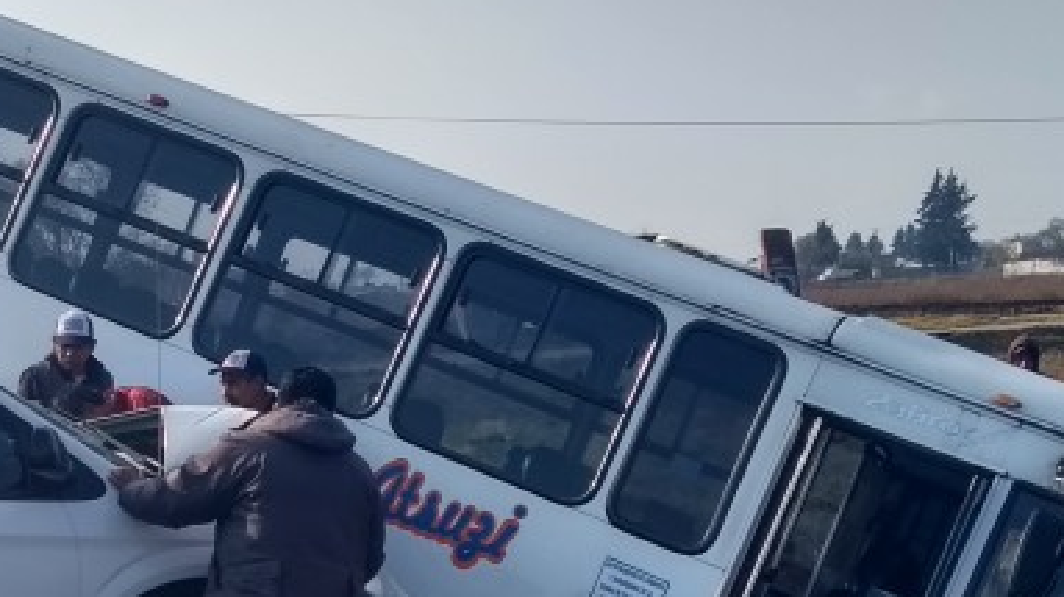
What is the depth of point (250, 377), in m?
8.434
